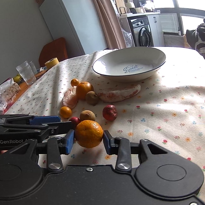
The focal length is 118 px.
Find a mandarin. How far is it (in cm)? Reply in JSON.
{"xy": [89, 133], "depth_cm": 12.7}
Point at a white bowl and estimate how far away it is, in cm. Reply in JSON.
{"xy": [129, 63], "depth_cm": 32.9}
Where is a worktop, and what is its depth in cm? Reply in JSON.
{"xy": [172, 110], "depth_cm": 15.8}
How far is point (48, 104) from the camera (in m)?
0.31
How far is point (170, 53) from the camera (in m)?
0.31
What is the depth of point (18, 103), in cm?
39.2
